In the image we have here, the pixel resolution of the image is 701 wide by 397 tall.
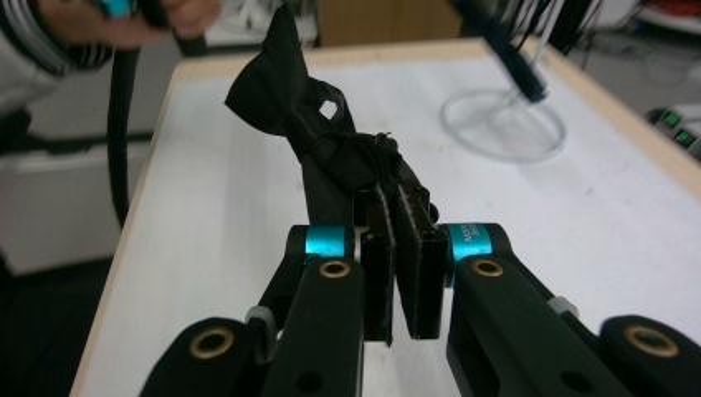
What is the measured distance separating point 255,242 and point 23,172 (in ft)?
4.592

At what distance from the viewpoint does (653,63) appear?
6.434ft

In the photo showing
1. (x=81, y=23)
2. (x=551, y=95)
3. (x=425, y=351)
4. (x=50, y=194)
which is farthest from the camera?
(x=50, y=194)

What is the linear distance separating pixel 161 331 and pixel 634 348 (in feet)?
0.858

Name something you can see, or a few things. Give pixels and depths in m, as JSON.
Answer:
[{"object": "bow", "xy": [285, 78], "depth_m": 0.139}]

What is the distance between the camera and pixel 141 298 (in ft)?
0.841

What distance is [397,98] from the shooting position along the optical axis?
0.444m

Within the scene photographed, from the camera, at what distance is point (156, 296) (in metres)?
0.257

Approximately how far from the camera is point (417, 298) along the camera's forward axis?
0.082 metres

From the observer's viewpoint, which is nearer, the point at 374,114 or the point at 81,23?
the point at 81,23

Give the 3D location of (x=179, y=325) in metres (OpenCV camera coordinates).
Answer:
(-0.117, 0.087, 0.243)

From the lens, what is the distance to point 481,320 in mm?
59

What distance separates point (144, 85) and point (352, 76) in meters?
1.622

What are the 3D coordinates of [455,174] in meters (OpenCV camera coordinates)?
(0.102, -0.022, 0.350)

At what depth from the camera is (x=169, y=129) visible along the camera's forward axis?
1.303ft

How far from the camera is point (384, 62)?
513 millimetres

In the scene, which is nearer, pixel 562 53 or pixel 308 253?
pixel 308 253

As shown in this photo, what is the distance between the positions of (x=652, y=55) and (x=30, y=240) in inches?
116.65
